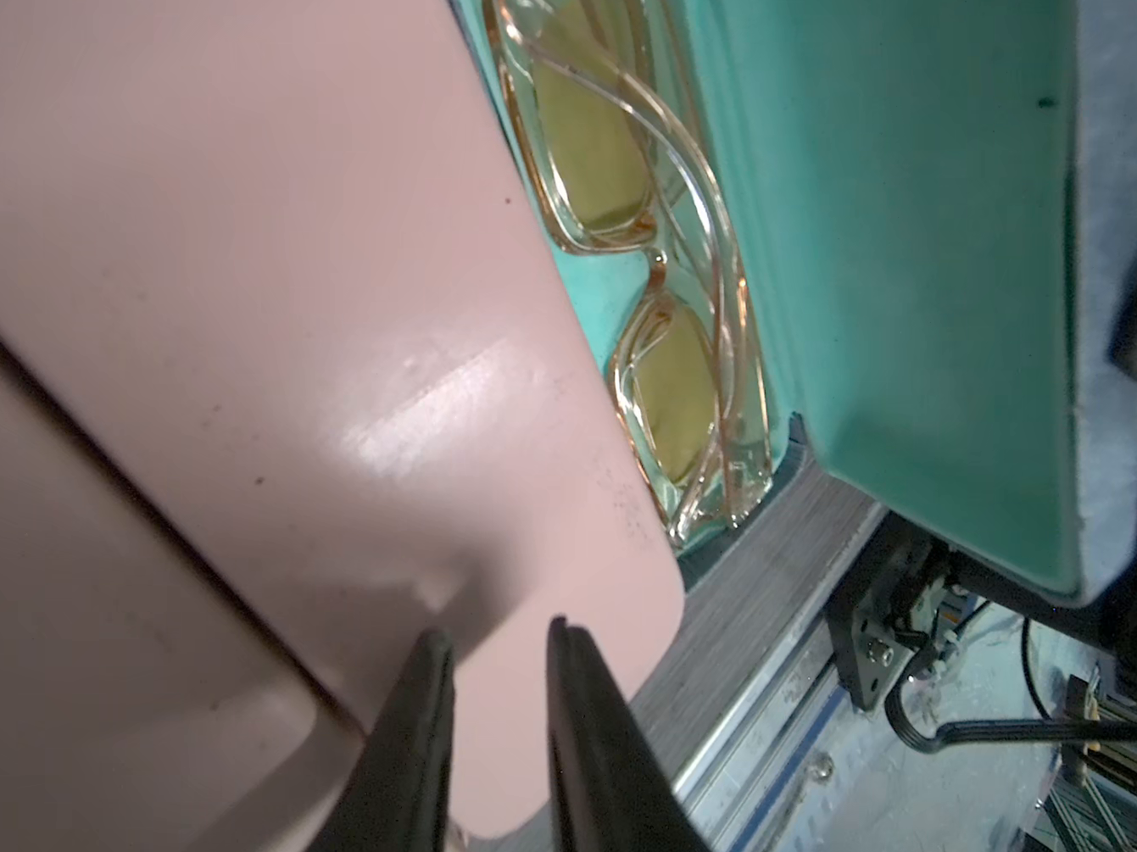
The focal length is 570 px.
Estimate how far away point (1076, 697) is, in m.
0.515
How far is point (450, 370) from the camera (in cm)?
8.6
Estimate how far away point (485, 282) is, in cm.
8.7
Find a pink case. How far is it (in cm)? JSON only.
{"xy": [142, 83], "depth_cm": 6.0}
